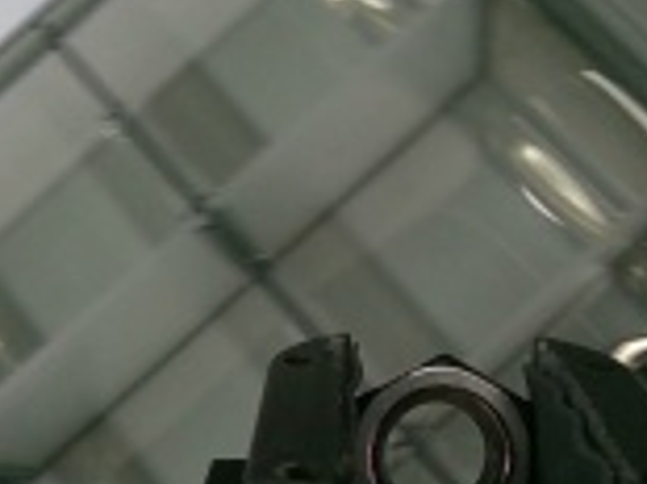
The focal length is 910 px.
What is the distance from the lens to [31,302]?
7.77 inches

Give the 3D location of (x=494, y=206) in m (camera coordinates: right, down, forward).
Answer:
(0.035, -0.007, 0.186)

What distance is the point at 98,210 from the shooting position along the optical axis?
200 mm

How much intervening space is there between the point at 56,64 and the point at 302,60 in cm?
5.7

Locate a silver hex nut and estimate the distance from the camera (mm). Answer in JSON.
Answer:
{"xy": [440, 452], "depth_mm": 174}

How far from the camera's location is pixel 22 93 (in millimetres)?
213

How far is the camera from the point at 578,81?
0.189 m

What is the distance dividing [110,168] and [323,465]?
0.453ft

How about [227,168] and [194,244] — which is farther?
[227,168]

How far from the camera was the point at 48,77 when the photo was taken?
0.212 metres

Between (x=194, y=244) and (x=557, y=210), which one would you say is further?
(x=557, y=210)

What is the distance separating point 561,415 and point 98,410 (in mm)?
120

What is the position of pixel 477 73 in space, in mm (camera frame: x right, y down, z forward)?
(32, -35, 192)

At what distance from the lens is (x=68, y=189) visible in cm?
20.3

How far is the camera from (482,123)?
191mm

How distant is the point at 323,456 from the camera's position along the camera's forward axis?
78mm

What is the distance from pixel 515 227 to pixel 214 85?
0.072 m

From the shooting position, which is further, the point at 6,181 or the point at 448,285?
the point at 6,181
